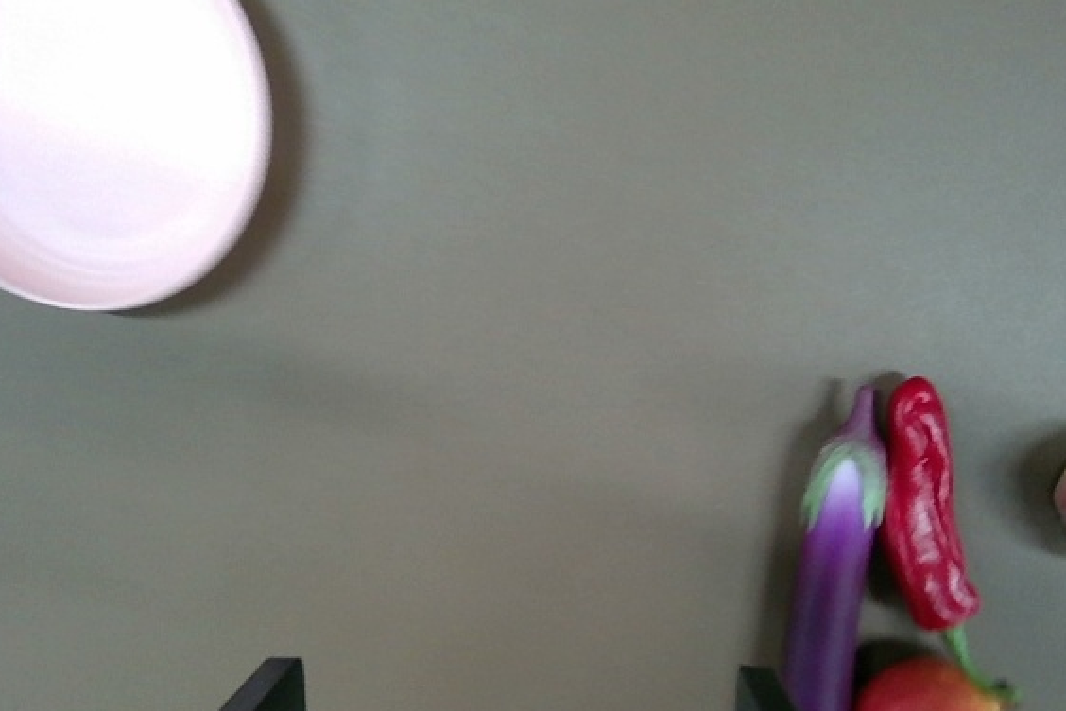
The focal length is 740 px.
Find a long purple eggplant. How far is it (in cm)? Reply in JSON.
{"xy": [849, 479], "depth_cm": 36.7}
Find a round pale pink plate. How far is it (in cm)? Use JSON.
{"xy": [114, 104], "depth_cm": 36.8}
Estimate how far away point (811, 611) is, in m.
0.387
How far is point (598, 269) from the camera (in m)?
0.382
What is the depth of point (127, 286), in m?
0.377
